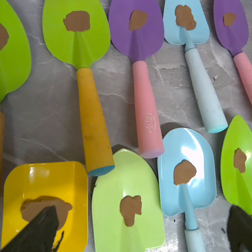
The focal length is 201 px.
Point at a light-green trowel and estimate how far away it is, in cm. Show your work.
Position in the image: (128, 238)
Endpoints: (92, 220), (162, 213)
Size in pixels = √((162 − 92)² + (220 − 213)²) = 70 px
True size ≈ 7.3 cm
Depth = focal length × true size ÷ size in pixels = 201 × 7.3 ÷ 70 = 21.0 cm
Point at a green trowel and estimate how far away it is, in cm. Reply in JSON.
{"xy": [241, 164], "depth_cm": 25.7}
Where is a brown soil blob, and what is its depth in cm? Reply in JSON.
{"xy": [129, 210], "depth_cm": 20.7}
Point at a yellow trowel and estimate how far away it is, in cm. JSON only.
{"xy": [44, 186], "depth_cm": 17.8}
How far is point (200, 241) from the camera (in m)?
0.21
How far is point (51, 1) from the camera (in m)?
0.22
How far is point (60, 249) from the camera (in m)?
0.18
